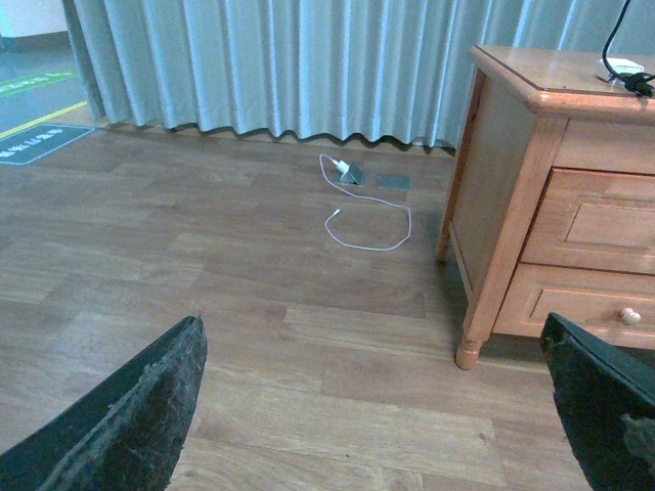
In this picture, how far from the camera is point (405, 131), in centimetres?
about 174.7 cm
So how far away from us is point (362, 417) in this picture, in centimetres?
about 68.4 cm
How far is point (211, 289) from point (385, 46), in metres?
about 1.187 m
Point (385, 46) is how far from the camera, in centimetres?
about 157.2 cm
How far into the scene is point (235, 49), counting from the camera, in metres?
about 1.613 m
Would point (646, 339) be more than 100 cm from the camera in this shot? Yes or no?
no
